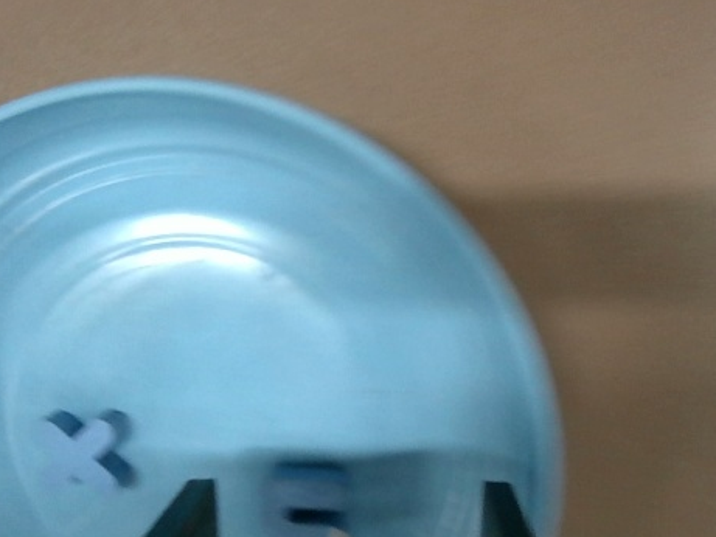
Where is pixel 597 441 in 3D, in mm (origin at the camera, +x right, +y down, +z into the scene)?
(71, 51, 172)

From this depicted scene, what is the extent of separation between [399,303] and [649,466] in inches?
3.55

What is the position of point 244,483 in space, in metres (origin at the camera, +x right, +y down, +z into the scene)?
(-0.034, 0.064, 0.178)

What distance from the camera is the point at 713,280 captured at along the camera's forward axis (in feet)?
0.539

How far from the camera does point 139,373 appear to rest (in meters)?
0.177

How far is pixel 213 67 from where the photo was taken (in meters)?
0.170

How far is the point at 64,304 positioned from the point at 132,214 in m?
0.034

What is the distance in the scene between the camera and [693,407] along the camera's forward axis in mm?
169

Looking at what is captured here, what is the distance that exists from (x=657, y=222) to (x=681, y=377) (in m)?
0.046

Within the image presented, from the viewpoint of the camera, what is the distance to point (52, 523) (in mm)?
185

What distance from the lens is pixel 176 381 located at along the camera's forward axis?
0.177 m

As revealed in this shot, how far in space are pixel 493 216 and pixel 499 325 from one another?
1.36 inches

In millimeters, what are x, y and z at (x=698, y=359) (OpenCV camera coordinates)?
(98, 26, 167)

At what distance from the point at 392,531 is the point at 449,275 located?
0.263 ft

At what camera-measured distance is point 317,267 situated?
16.8 cm

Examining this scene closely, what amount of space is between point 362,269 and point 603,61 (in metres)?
0.085

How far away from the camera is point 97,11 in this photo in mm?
172

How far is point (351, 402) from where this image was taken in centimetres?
17.2
